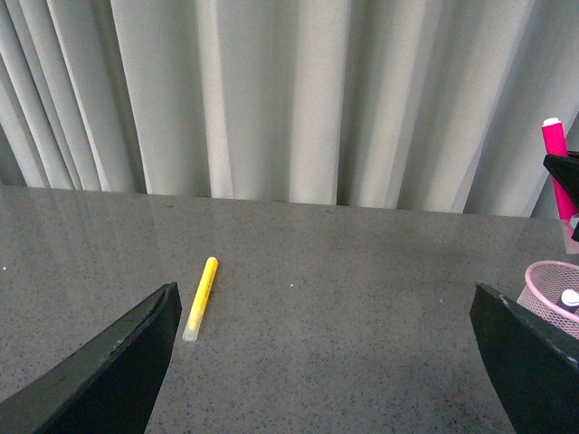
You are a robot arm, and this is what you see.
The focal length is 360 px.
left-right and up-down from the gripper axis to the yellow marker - 11.5 centimeters to the left, then 22.8 centimeters down
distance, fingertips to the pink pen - 31.0 centimeters
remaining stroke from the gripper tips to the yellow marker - 23.5 centimeters
